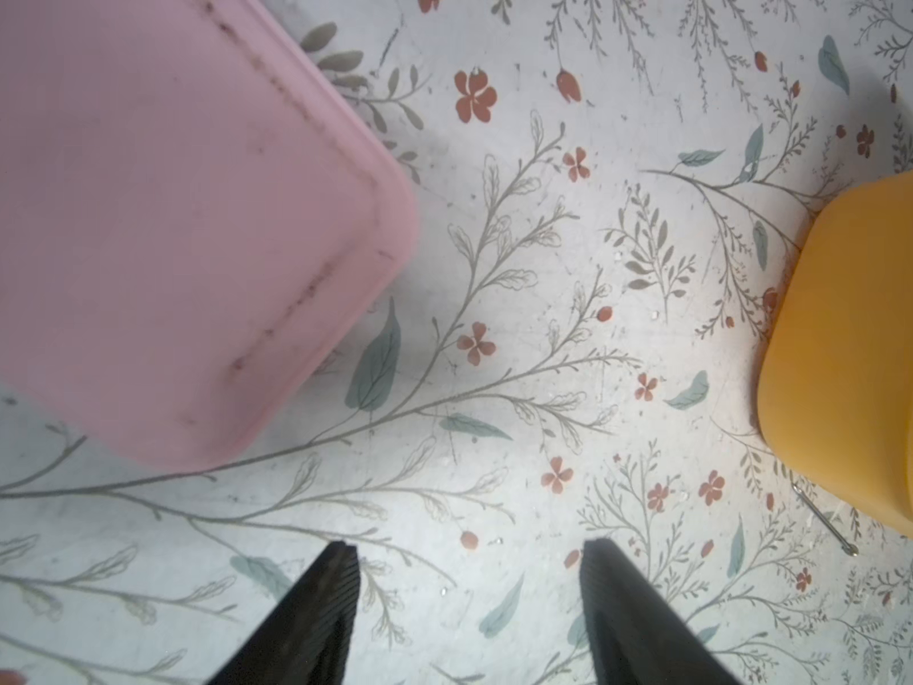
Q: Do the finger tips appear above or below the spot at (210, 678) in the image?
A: In the image, the finger tips are above the spot at (210, 678).
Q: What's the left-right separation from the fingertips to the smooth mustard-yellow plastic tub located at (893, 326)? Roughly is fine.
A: For the smooth mustard-yellow plastic tub: 16 cm right.
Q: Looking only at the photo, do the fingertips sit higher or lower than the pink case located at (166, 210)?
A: The fingertips are lower in the photo.
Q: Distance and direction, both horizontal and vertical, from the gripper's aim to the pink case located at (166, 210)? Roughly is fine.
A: Move 6 cm left and 8 cm up.
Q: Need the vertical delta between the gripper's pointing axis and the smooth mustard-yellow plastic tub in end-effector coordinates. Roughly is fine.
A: Nudge it 3 cm up.
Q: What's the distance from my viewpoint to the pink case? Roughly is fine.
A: Close to 8 cm.
